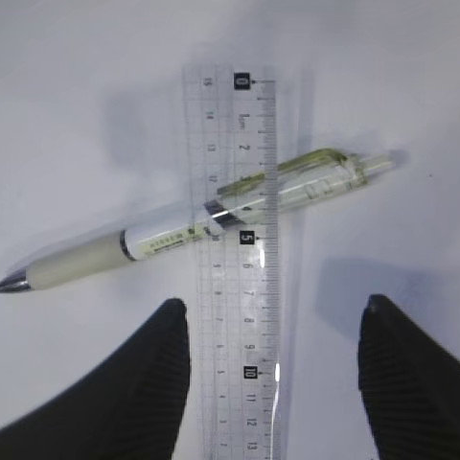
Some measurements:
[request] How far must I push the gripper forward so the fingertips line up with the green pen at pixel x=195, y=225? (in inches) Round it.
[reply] 2 inches
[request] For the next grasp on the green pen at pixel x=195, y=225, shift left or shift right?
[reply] Left
